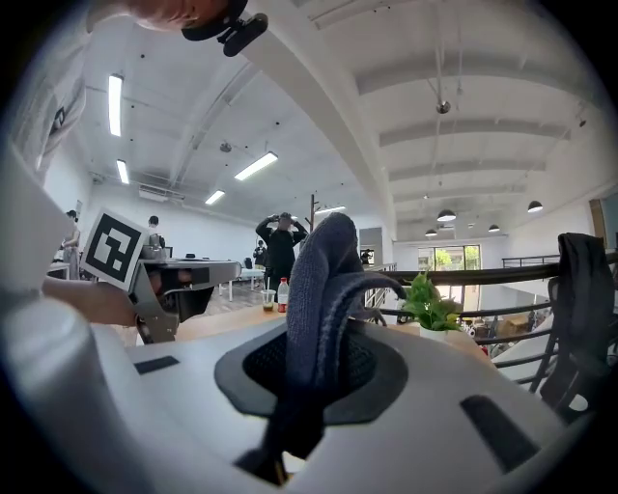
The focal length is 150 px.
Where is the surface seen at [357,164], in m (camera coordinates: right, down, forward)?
(0.519, -0.919, 1.514)

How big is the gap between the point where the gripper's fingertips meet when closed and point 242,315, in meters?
0.828

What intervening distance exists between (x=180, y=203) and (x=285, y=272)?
16.363 ft

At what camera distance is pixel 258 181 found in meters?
4.448

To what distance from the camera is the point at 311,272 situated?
0.081 m

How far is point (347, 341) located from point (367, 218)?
5.712 meters

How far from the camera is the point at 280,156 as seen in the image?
339.8cm

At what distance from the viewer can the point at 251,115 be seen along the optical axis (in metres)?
2.078

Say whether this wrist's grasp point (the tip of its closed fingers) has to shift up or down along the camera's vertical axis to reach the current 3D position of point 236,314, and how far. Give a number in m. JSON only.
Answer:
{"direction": "down", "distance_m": 0.347}

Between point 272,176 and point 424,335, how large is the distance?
15.869 feet

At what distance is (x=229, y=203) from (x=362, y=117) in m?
5.304

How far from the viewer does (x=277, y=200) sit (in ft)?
19.166

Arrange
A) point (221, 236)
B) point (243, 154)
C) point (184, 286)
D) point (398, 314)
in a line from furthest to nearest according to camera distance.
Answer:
point (221, 236)
point (243, 154)
point (398, 314)
point (184, 286)

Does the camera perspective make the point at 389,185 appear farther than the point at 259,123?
Yes

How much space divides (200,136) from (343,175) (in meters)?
3.904

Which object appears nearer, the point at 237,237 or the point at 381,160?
the point at 381,160

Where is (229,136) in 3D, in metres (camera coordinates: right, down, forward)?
(-1.778, -2.328, 2.474)

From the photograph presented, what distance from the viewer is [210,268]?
15.9cm

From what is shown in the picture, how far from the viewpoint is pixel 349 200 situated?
222.26 inches

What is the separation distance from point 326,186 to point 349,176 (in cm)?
93.5

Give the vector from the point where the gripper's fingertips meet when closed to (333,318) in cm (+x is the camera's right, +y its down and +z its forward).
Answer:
(1.9, -1.2, -3.0)

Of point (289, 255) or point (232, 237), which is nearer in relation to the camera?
point (289, 255)

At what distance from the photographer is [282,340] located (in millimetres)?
75

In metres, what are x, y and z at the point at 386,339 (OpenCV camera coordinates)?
(0.040, 0.050, 0.065)

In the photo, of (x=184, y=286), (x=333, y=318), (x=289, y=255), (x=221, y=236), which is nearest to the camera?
(x=333, y=318)

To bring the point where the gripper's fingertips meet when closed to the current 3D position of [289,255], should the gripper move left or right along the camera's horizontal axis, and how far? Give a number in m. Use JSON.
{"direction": "left", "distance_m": 0.324}

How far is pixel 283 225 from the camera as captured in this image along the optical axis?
83.26 inches
